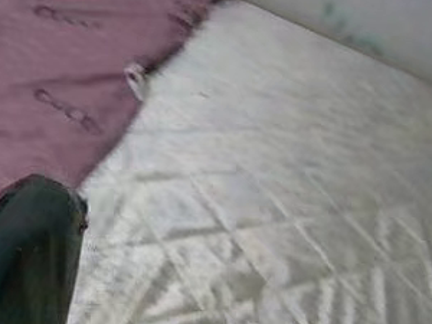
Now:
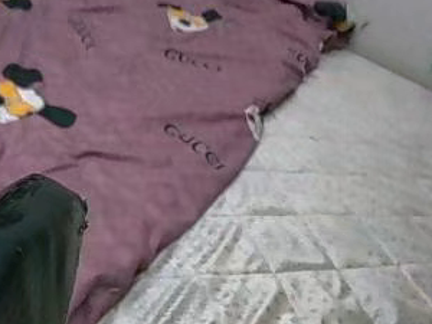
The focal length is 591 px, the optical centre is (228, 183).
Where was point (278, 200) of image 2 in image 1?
[164, 164]
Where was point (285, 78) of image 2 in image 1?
[171, 32]
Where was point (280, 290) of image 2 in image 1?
[166, 260]
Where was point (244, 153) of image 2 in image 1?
[125, 116]
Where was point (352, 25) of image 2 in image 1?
out of view
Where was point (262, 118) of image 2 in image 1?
[146, 77]
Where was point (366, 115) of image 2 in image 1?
[258, 66]
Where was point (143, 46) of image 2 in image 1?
[9, 4]
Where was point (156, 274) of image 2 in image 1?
hidden
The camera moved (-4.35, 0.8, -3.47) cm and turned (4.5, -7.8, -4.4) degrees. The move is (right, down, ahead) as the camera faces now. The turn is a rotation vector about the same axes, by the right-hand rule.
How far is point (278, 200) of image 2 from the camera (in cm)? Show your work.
Match in image 1: (164, 164)
Lens distortion: small
Corrected for the turn = (164, 164) rotated by (-4.5, 7.8, 4.4) degrees = (245, 209)
Parallax in x = 245 - 278 = -33 px
Pixels from centre = 245 - 228 = 17 px
Depth = (focal length * move right - pixels from centre * move ahead) / parallax = (591 * (-4.35) - 17 * (-3.47)) / (-33) = (-2570.85 - (-58.99)) / (-33) = -2511.86 / (-33) = 76.1 cm
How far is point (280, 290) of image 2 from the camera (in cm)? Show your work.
Match in image 1: (166, 260)
Lens distortion: small
Corrected for the turn = (166, 260) rotated by (-4.5, 7.8, 4.4) degrees = (239, 305)
Parallax in x = 239 - 280 = -41 px
Pixels from centre = 239 - 228 = 11 px
Depth = (focal length * move right - pixels from centre * move ahead) / parallax = (591 * (-4.35) - 11 * (-3.47)) / (-41) = (-2570.85 - (-38.17)) / (-41) = -2532.68 / (-41) = 61.8 cm
